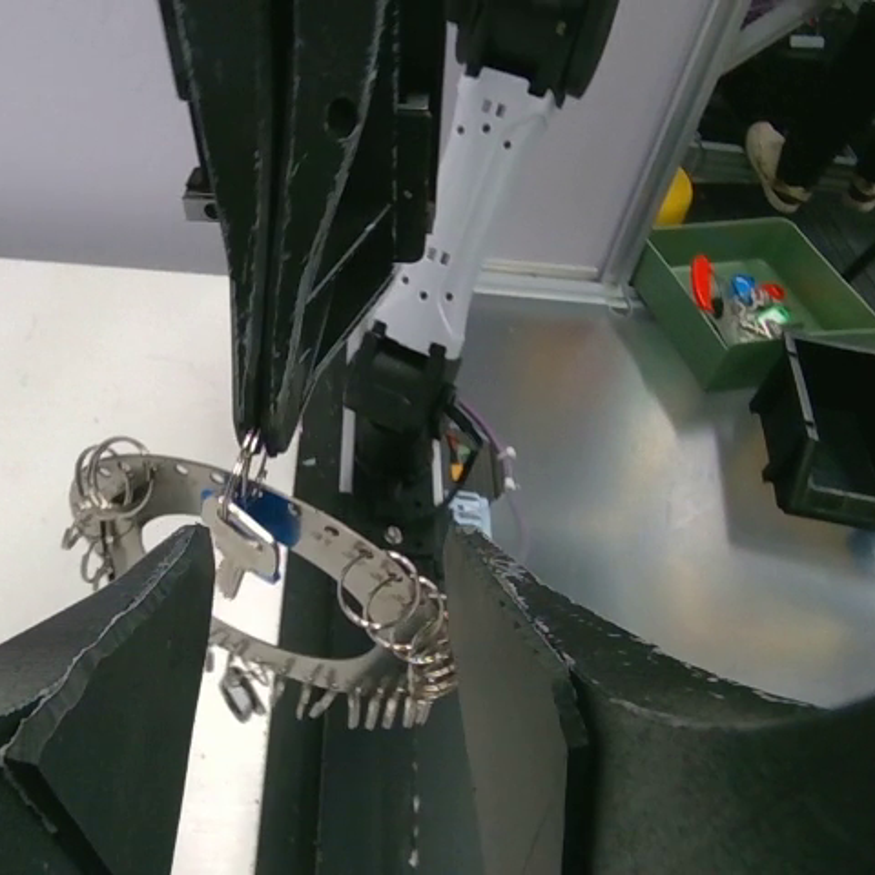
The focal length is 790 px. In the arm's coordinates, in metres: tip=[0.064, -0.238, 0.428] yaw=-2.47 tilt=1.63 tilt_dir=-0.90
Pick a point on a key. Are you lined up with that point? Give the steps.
Key: pixel (243, 529)
Going straight down, the gripper lands: below the image
Offset right in the image ~ -0.020 m
Offset up in the image ~ 0.028 m
Image right, in the arm's axes = (cos(yaw), sin(yaw)) = (cos(-2.47), sin(-2.47)) = (-0.783, -0.622)
Image up, in the arm's axes = (-sin(yaw), cos(yaw)) = (0.622, -0.783)
Move = offset right * image right + offset up * image up = -0.020 * (-0.783, -0.622) + 0.028 * (0.622, -0.783) = (0.033, -0.009) m
New position = tip + move = (0.064, -0.238) + (0.033, -0.009) = (0.097, -0.247) m
Length of the move = sqrt(0.033**2 + (-0.009)**2) = 0.034 m
Lined up (within 0.02 m)? 0.034 >= 0.02, so no
